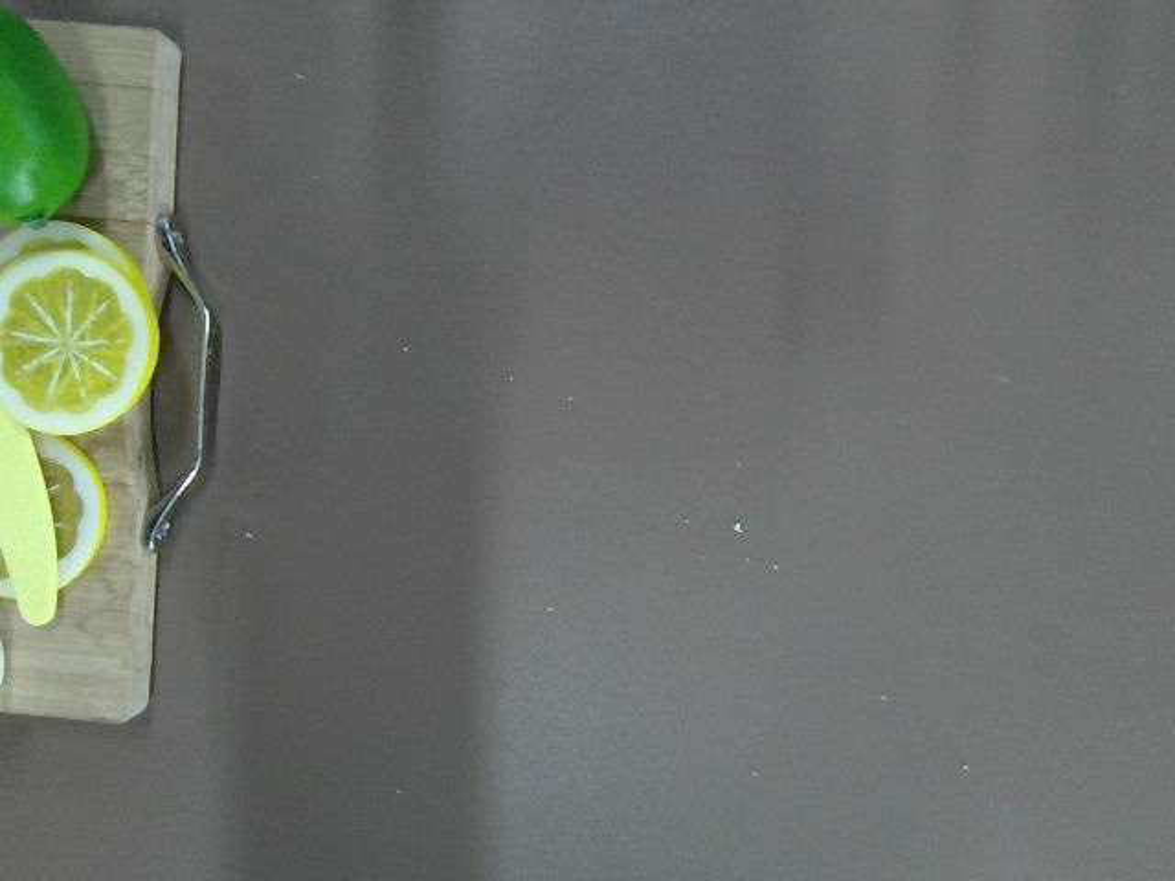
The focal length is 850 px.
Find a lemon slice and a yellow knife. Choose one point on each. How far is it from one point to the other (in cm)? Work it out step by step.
Lemon slice: pixel (79, 329), depth ≈ 27.3 cm
Yellow knife: pixel (26, 514), depth ≈ 28.4 cm
Offset in the image plane ≈ 6.6 cm
Depth offset = 28.4 − 27.3 = 1.1 cm
Total distance = √(offset in the image plane² + depth offset²) = √(6.6² + 1.1²) = 6.7 cm
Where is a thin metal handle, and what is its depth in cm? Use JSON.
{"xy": [156, 524], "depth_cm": 29.8}
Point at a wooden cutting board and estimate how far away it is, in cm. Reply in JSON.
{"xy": [83, 665], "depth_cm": 29.7}
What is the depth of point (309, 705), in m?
0.314
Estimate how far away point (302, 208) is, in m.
0.302
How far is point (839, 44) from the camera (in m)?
0.297
